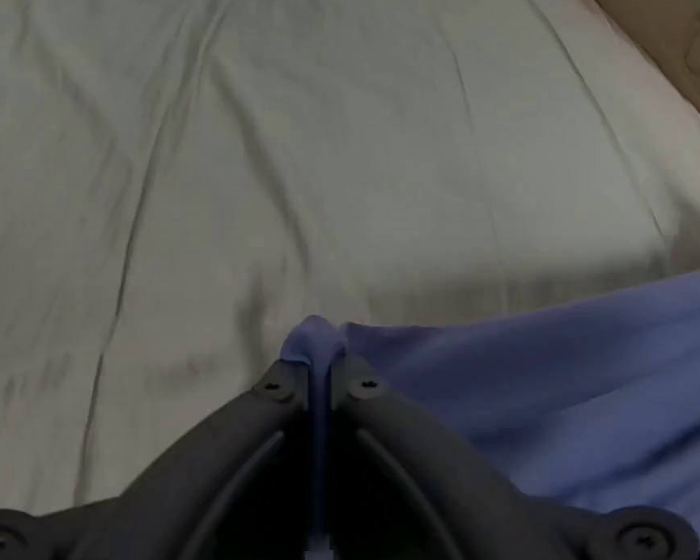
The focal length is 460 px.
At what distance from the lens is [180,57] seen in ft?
1.188

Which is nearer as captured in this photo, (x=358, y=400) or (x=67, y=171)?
(x=358, y=400)

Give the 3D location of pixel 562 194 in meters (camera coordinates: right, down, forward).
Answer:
(0.205, -0.073, 0.408)

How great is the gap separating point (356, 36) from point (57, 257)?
0.384 m

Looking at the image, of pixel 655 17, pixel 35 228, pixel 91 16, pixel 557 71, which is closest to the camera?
pixel 35 228

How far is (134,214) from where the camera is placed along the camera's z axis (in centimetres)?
27.6

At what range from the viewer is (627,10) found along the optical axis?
0.799 metres

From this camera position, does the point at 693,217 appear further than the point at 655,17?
No

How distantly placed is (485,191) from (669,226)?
0.253 meters

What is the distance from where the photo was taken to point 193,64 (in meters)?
0.362

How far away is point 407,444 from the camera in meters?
0.078

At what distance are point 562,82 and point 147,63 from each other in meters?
0.513

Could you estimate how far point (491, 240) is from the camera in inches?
13.86

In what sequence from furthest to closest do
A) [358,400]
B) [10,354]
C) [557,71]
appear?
[557,71] → [10,354] → [358,400]

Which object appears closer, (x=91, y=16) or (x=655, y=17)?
(x=91, y=16)

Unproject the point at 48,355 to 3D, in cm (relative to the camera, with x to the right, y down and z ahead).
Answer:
(-16.3, 5.0, 22.0)

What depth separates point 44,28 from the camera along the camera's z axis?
335 mm

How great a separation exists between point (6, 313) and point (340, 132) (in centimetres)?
28.4

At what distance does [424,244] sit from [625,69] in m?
0.630

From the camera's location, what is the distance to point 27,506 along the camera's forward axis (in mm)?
180

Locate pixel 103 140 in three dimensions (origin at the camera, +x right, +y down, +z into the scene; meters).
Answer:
(-0.182, -0.096, 0.295)

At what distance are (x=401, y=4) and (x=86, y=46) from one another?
0.403 metres

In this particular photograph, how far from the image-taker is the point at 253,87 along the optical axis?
14.45 inches
